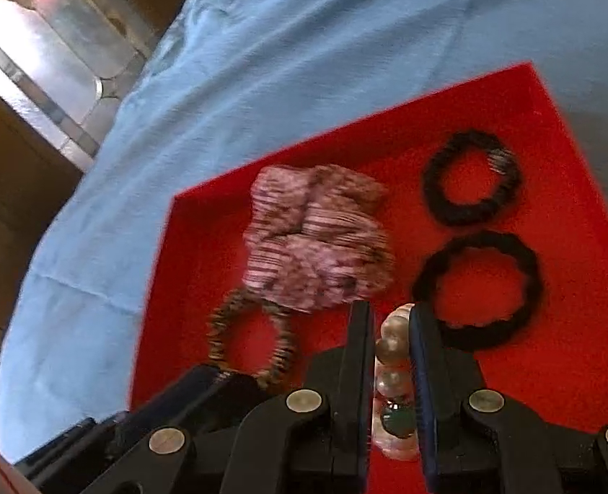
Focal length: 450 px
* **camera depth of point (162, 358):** 9.6 in
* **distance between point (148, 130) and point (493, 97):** 13.6 in
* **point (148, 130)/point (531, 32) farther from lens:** point (148, 130)
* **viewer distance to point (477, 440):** 2.7 in
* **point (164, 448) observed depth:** 2.7 in
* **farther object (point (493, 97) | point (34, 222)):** point (34, 222)
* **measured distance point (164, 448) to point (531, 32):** 12.2 in
